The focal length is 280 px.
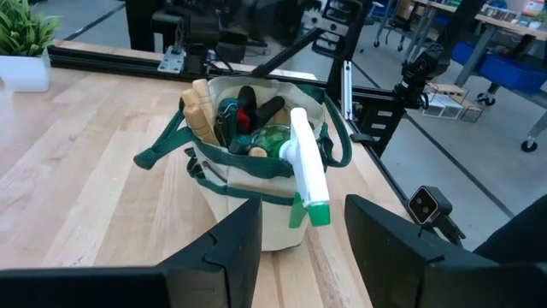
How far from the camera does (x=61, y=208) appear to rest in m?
0.322

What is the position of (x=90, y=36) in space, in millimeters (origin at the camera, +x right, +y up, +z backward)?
(-2072, 1344, -3056)

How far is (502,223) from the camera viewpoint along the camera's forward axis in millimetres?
1888

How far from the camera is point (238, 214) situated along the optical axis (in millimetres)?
88

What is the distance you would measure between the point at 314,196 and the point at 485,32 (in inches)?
168.94

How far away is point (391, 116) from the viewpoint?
0.807 m

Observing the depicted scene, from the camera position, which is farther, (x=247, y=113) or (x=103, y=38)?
(x=103, y=38)

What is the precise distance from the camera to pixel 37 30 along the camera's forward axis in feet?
1.501

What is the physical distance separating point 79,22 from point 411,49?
4.866 meters

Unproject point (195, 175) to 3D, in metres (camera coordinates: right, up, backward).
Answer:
(-0.083, -0.019, -0.284)

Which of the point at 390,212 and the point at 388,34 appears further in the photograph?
the point at 388,34

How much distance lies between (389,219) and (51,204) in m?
0.387

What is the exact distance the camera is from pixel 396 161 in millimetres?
2281

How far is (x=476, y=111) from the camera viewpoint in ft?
10.835

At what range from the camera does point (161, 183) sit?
385mm

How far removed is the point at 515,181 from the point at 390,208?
2.713m

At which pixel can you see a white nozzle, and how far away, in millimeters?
(305, 167), 200 millimeters

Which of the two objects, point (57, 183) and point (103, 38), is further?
point (103, 38)
